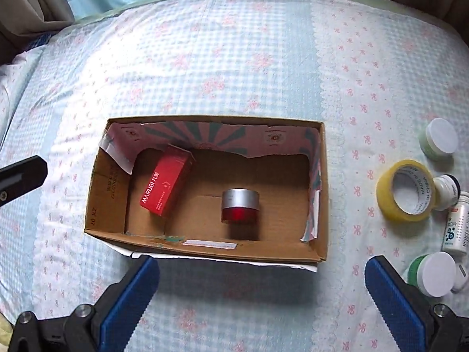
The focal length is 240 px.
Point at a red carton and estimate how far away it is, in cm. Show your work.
Location: (167, 185)
Endpoints: (151, 213), (182, 148)
Span in pixels = sqrt((182 - 151)^2 + (213 - 148)^2) = 72 px
Physical span: about 10.5 cm
Distance = focal length * physical span / span in pixels = 240 * 10.5 / 72 = 35.0 cm
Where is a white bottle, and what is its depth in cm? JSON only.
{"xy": [458, 223], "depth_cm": 29.9}
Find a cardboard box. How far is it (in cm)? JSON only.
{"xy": [106, 195], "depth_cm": 31.1}
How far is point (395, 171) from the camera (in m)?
0.33
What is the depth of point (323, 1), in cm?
46.6
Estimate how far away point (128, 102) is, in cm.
42.8
